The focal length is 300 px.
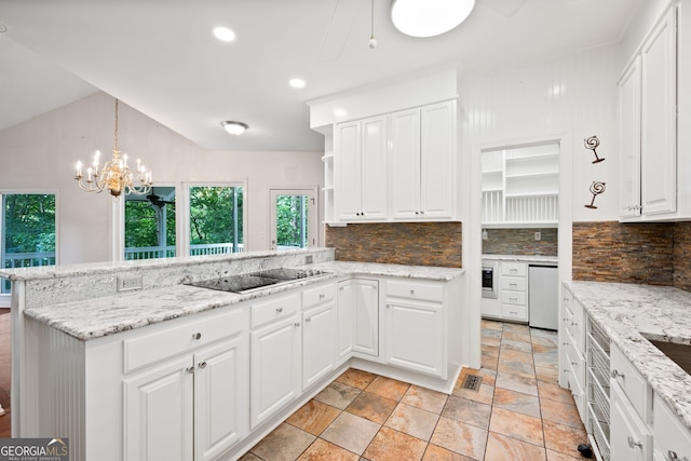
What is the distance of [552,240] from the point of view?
13.9 feet

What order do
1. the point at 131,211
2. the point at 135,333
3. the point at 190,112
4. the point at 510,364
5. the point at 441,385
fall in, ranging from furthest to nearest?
1. the point at 131,211
2. the point at 190,112
3. the point at 510,364
4. the point at 441,385
5. the point at 135,333

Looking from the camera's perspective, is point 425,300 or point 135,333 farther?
point 425,300

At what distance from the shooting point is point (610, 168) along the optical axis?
2.32 metres

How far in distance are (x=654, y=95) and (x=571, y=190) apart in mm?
918

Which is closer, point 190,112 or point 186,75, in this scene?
point 186,75

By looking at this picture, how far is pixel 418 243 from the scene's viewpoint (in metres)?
3.12

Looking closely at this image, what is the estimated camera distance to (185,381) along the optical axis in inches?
54.9

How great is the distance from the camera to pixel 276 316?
1.94m

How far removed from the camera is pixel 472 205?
2.79m

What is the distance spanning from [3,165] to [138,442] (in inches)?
273

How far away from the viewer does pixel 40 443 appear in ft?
4.43

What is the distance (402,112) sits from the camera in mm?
2857

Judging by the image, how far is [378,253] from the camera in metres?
3.38

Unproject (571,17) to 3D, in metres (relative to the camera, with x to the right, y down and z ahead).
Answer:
(1.54, -1.45, 2.06)

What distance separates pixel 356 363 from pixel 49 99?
655 centimetres

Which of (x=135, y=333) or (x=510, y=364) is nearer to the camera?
(x=135, y=333)

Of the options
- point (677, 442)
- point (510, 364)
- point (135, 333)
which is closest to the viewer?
point (677, 442)

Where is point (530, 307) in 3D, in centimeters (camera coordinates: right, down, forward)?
(238, 99, 390)

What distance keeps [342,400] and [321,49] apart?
7.85 feet

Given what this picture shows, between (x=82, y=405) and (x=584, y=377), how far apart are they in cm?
248

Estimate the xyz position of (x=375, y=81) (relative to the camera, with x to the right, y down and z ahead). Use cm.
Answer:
(29, -145, 295)

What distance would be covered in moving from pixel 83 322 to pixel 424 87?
2885mm
